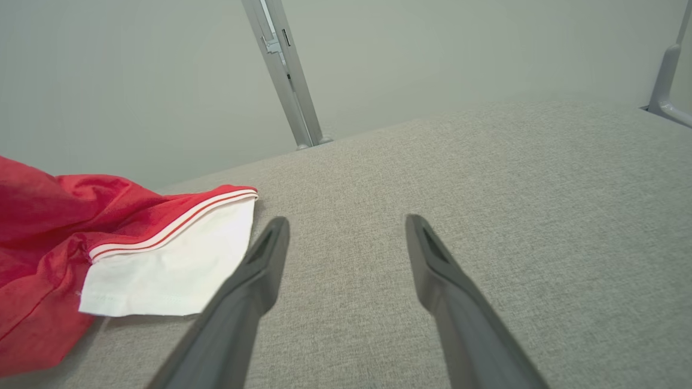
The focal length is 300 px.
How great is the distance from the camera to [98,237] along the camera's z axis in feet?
0.82

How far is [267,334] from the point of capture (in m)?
0.19

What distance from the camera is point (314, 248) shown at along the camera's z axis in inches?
9.52

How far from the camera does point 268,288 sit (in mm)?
84

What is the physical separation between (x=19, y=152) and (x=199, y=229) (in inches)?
31.84

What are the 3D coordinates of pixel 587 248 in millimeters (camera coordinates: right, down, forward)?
(155, 35, 189)

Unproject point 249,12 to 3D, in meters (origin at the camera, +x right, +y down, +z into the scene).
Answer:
(-0.203, -0.382, 0.610)

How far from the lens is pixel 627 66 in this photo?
0.76 metres

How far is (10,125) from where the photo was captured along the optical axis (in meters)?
0.64

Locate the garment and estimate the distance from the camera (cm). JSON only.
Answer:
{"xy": [43, 250], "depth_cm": 23.6}

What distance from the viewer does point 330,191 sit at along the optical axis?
0.31 meters

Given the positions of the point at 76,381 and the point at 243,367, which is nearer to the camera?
the point at 243,367

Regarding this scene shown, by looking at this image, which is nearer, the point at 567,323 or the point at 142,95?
the point at 567,323

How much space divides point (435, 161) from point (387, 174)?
0.05 meters

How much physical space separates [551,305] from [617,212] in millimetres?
99

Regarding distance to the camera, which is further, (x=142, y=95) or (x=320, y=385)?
(x=142, y=95)

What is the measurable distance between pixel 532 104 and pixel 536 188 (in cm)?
19.9

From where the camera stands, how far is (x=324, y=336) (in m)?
0.18
